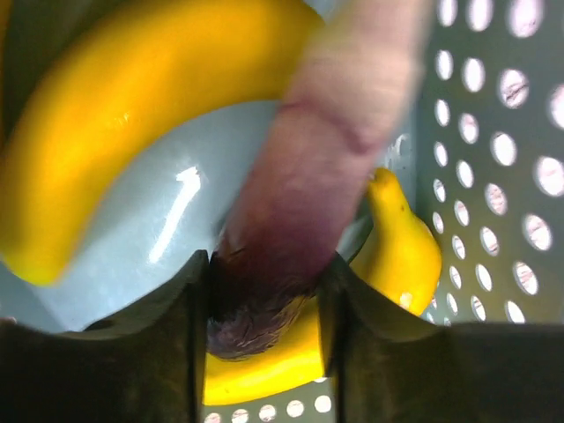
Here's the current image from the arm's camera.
Say how far point (278, 192) is from point (380, 256). [centimetres] Around 6.1 cm
Give the depth of point (408, 247) relative to the camera. [centimetres] Around 13.5 cm
What's the camera depth reading for point (276, 389) in centimetres? Around 16.2 cm
